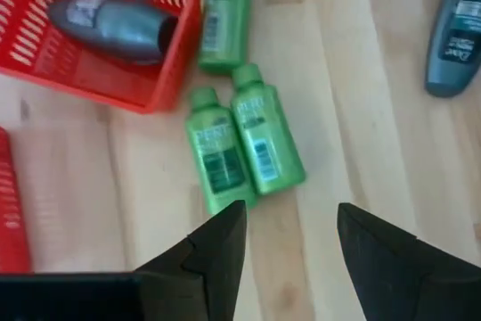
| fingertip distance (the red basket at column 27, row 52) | 26 cm |
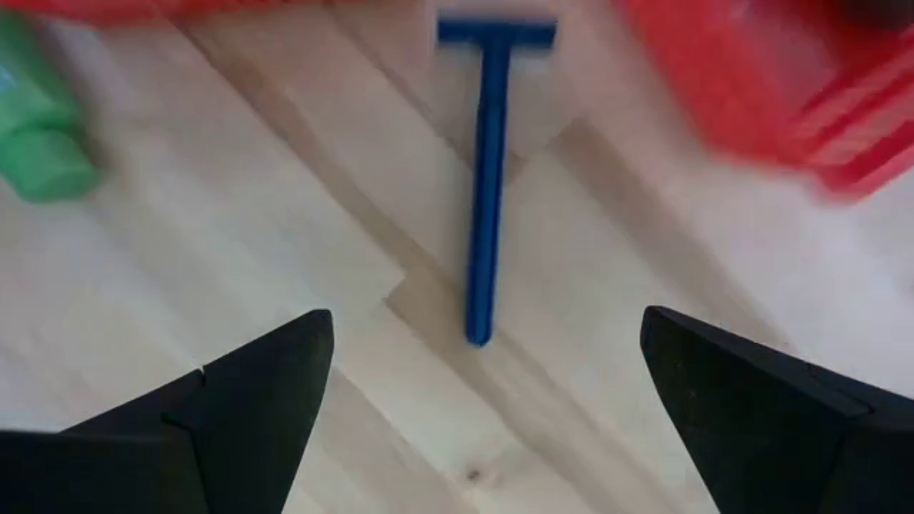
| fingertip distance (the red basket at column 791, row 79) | 15 cm |
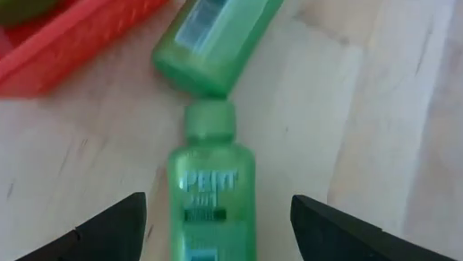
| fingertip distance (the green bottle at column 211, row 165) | 2 cm |
